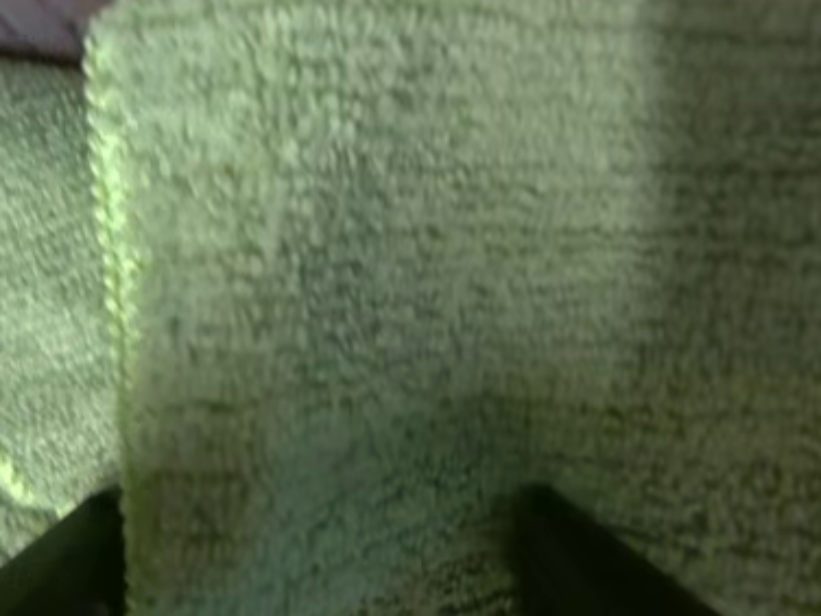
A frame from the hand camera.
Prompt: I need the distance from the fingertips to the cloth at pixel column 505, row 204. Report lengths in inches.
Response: 2.0

